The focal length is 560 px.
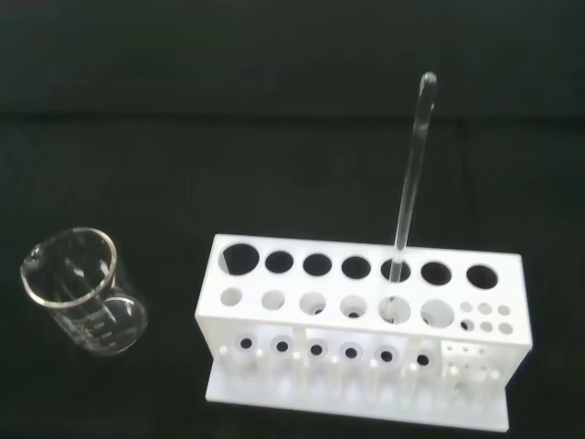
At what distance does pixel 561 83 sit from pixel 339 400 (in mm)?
452

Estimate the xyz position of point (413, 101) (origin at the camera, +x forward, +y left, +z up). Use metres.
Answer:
(0.640, -0.135, 0.136)

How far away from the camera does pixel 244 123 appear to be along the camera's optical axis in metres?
0.63

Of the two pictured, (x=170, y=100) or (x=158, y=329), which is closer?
(x=158, y=329)

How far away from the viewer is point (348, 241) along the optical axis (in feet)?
1.74

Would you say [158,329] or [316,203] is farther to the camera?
[316,203]

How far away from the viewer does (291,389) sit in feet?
1.45

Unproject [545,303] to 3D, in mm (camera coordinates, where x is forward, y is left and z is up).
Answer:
(481, -213, -71)

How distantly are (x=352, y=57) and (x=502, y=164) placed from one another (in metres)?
0.23

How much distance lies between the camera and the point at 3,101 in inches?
26.58

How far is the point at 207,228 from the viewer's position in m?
0.55

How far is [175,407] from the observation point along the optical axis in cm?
44.4

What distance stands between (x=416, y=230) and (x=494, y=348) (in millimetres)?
164

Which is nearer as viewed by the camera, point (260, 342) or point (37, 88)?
point (260, 342)

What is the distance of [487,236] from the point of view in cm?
52.5

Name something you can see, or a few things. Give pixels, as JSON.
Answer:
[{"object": "glass rod", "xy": [409, 182]}, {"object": "empty glass beaker", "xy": [84, 291]}, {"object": "white test tube rack", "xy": [366, 334]}]

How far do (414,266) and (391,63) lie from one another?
358 millimetres

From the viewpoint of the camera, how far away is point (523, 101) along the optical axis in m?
0.63
